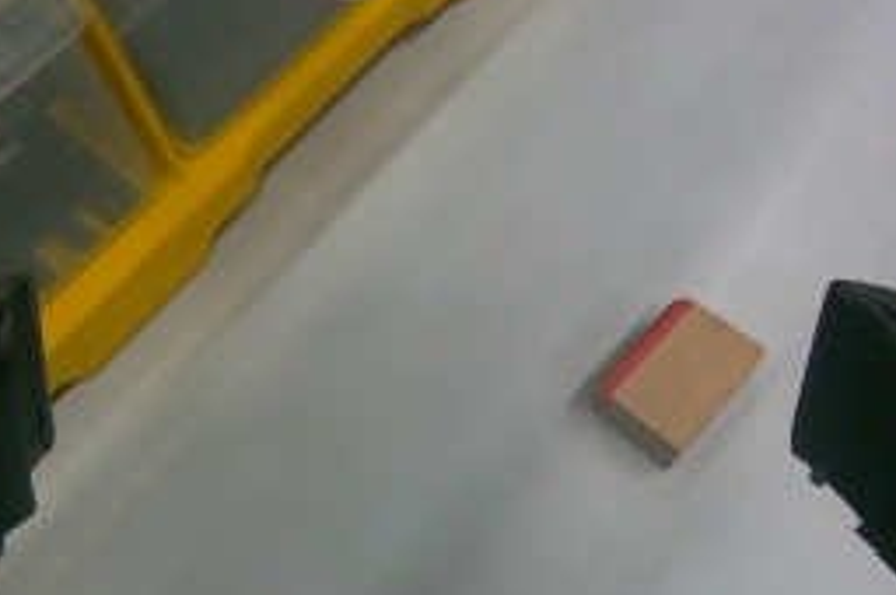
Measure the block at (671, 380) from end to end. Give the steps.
Real size ≈ 3.7 cm
Edges: (624, 435), (722, 321)
Apparent size = √((722 − 624)² + (435 − 321)²) = 150 px
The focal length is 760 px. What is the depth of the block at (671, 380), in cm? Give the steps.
Distance from the camera = focal length × real size ÷ apparent size = 760 × 3.7 ÷ 150 = 18.7 cm
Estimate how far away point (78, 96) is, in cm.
18.3
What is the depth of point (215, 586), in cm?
19.3
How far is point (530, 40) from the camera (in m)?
0.268
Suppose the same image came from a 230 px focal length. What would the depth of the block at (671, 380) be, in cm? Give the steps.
Distance from the camera = focal length × real size ÷ apparent size = 230 × 3.7 ÷ 150 = 5.7 cm
